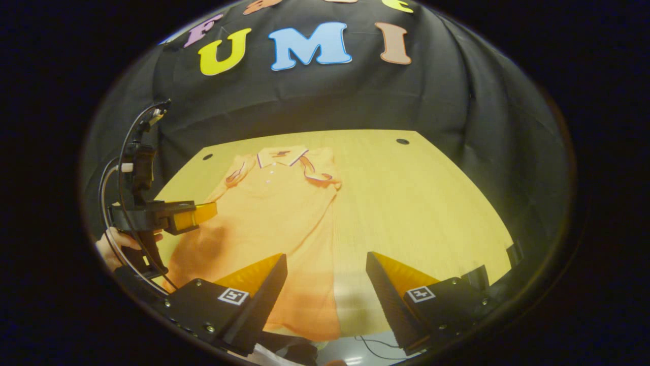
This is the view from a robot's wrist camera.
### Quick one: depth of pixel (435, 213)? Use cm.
29.7 cm.

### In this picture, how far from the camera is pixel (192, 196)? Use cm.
37.8 cm.

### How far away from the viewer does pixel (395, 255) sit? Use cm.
23.9 cm.

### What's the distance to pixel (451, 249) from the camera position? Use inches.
8.7 in.

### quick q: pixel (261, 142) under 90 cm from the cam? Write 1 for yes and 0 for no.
1

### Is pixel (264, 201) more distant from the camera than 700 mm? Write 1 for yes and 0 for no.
0

